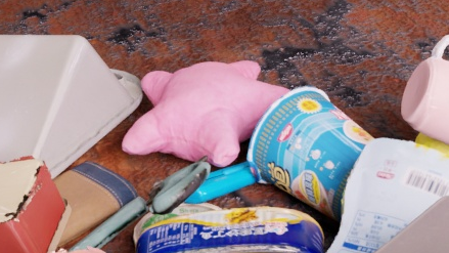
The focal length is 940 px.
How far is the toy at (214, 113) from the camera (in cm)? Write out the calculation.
Edge pixels: (142, 90), (288, 90)
Real size: about 14.3 cm
Size in the image = 288 - 142 = 146 px
Depth = focal length * real size / size in the image = 940 * 14.3 / 146 = 92.1 cm
